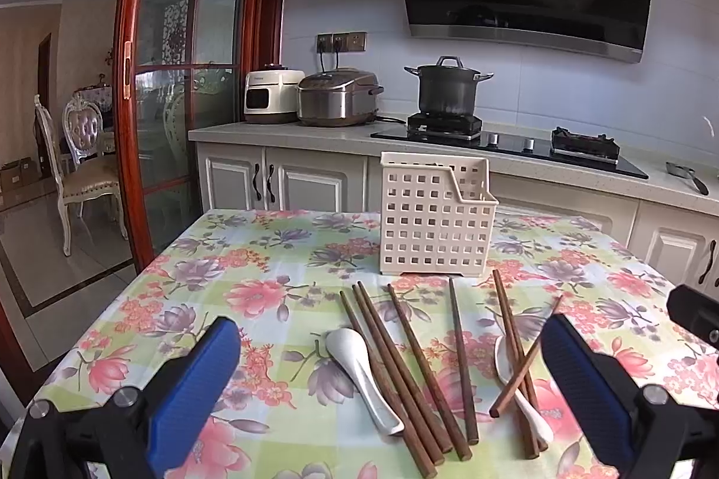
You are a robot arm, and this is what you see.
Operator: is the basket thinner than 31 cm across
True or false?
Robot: True
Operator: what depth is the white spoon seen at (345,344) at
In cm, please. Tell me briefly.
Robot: Close to 31.7 cm.
